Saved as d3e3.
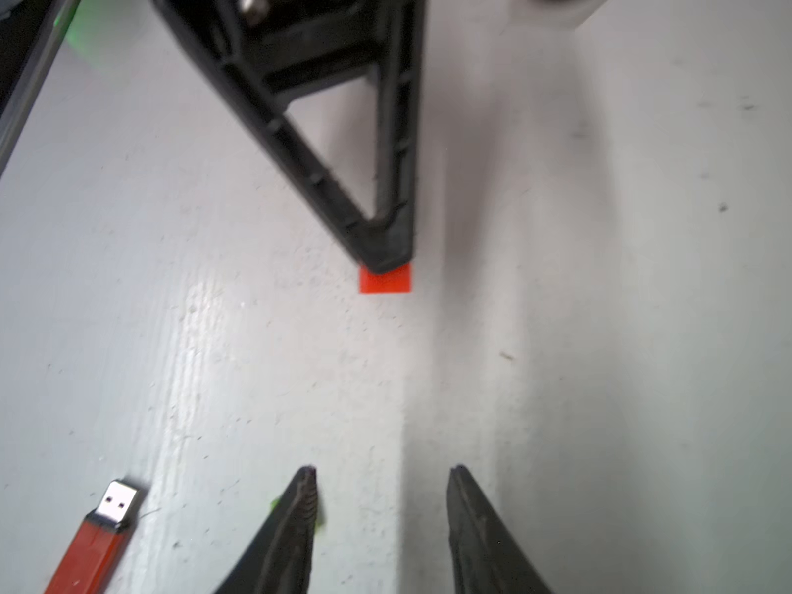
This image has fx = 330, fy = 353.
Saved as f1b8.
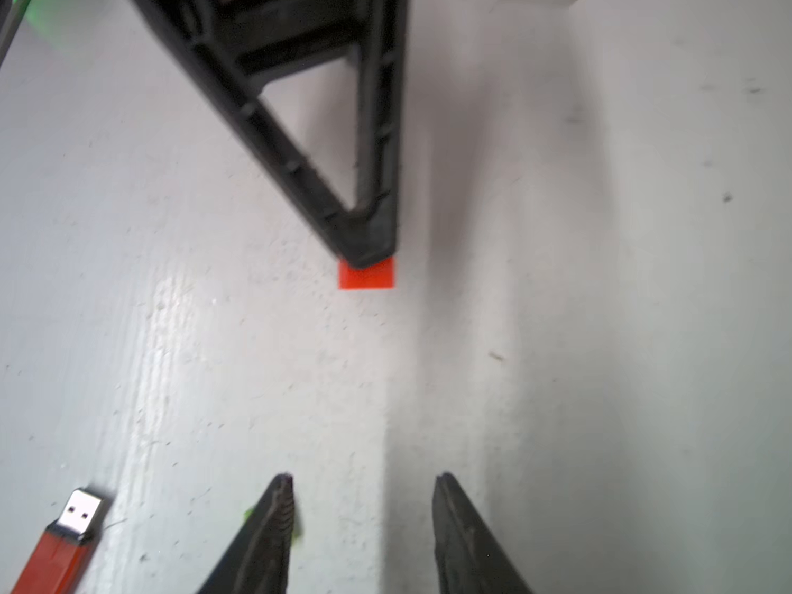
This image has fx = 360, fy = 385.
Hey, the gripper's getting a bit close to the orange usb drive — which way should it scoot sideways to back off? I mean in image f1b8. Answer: right
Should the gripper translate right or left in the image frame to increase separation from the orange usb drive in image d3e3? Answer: right
